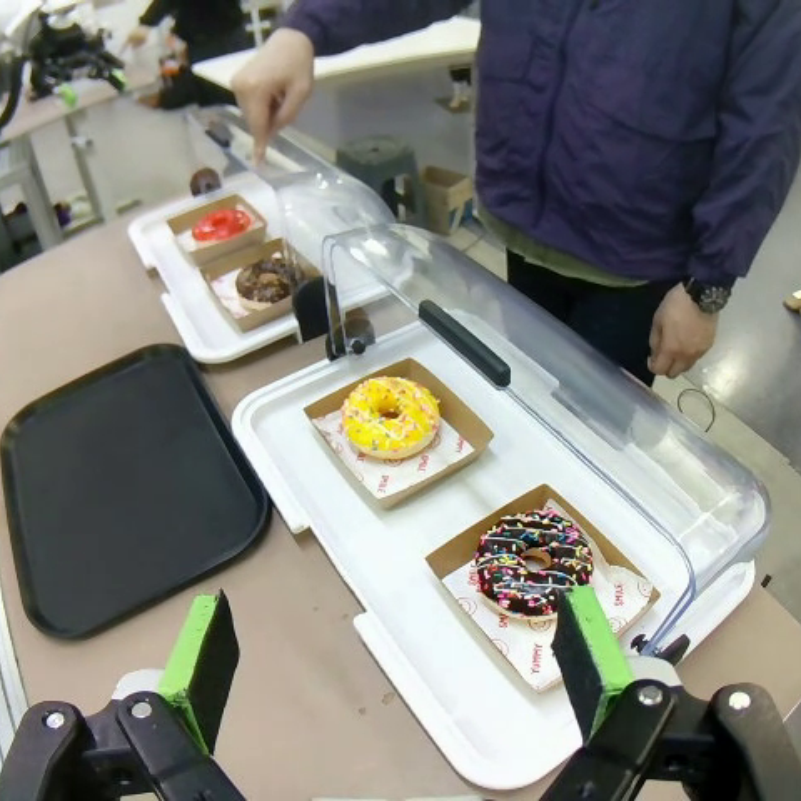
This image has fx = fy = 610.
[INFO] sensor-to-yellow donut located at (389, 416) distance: 60 cm
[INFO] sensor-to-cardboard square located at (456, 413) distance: 60 cm
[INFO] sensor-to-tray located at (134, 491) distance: 58 cm
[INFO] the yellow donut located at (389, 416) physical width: 9 cm
